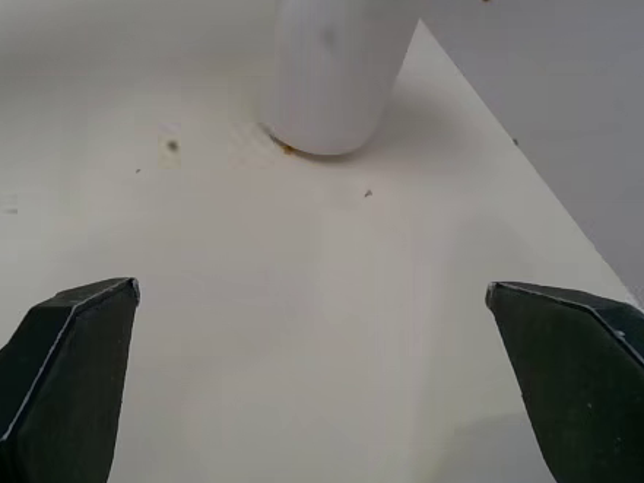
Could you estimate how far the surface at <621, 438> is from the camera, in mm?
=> 74 millimetres
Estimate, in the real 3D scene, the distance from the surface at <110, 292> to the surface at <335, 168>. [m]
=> 0.274 metres
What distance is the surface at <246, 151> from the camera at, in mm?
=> 339 millimetres
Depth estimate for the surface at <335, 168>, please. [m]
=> 0.353 metres
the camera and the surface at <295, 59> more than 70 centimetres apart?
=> no
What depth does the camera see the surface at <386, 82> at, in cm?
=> 30.5 centimetres
